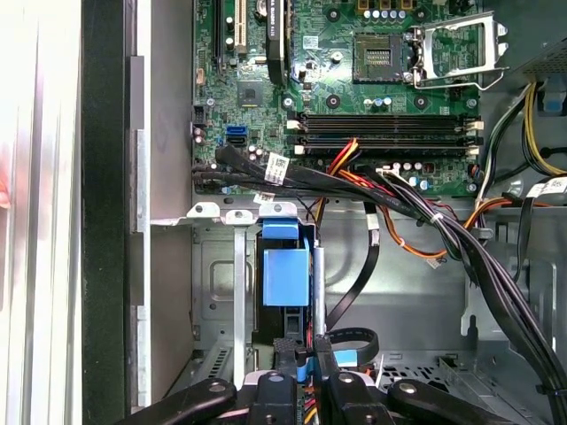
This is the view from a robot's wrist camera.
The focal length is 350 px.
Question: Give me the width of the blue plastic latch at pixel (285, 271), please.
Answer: Best guess: 2.1cm.

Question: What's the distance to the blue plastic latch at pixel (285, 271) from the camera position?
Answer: Close to 16.1cm.

